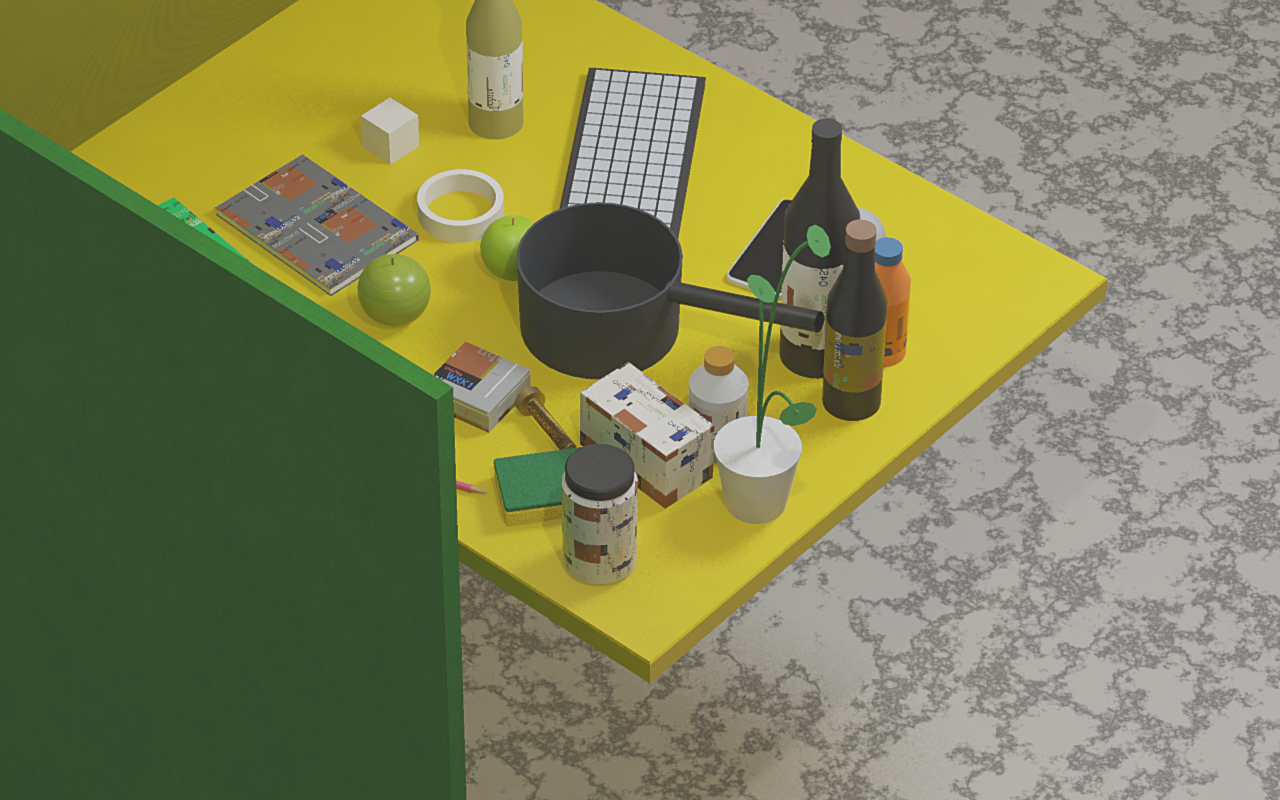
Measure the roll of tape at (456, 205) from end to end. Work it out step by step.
Actual size ≈ 9.0 cm
Edges: (418, 208), (503, 203)
Apparent size = √((503 - 418)² + (208 - 203)²) = 85 px
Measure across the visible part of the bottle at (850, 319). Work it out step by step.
Actual size ≈ 5.8 cm
Edges: (826, 318), (885, 322)
Apparent size = √((885 - 826)² + (322 - 318)²) = 59 px
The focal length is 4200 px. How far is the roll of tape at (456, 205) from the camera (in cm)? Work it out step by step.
Distance from the camera = focal length · actual size / apparent size = 4200 · 9.0 / 85 = 444.7 cm
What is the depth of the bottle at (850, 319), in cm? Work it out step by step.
Distance from the camera = focal length · actual size / apparent size = 4200 · 5.8 / 59 = 412.9 cm
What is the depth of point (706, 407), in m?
4.156
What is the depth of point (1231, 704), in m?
4.908
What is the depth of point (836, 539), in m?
5.100
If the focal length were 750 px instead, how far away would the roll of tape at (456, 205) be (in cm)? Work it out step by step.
Distance from the camera = focal length · actual size / apparent size = 750 · 9.0 / 85 = 79.4 cm
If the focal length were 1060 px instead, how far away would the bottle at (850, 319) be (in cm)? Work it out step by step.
Distance from the camera = focal length · actual size / apparent size = 1060 · 5.8 / 59 = 104.2 cm
